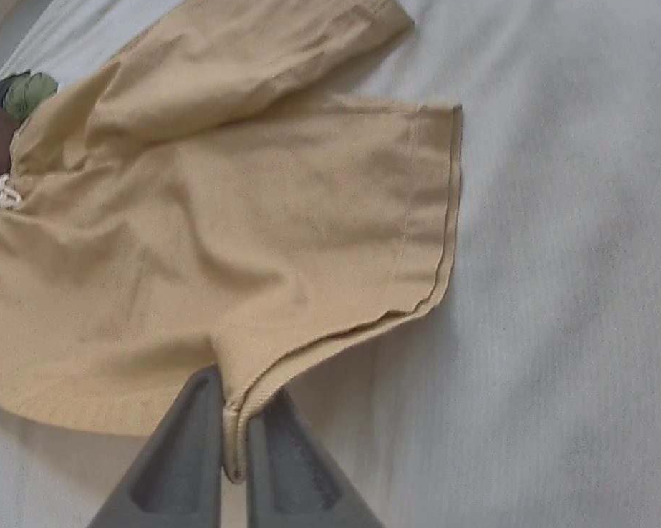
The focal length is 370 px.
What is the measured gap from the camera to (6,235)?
27.5cm

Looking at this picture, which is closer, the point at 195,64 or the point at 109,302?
the point at 109,302

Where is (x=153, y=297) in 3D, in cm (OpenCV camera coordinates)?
(-10.9, 2.5, 21.9)

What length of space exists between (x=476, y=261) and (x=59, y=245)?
0.30m

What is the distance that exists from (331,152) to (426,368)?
0.408ft

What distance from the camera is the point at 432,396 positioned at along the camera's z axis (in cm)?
16.1

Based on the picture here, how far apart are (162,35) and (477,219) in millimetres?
337

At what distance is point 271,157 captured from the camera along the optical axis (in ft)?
0.74

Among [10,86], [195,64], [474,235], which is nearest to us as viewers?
[474,235]

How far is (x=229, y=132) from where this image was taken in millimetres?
244

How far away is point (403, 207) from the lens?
7.35 inches

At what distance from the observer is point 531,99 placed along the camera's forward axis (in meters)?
0.18

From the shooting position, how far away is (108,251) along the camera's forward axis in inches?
9.54

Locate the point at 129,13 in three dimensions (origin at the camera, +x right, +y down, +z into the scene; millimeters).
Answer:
(-295, -377, 422)

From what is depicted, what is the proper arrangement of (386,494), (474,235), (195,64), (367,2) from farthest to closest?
(195,64) > (367,2) > (474,235) > (386,494)

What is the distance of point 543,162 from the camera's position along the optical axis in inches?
6.74

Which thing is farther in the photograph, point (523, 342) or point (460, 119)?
point (460, 119)

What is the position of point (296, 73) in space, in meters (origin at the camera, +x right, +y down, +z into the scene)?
(-0.019, -0.124, 0.223)

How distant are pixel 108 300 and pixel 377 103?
22.0 centimetres

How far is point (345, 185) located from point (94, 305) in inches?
7.44

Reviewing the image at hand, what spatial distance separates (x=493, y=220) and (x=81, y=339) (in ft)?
0.83

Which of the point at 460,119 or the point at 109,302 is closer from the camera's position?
the point at 460,119

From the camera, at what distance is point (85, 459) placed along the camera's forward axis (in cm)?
19.5
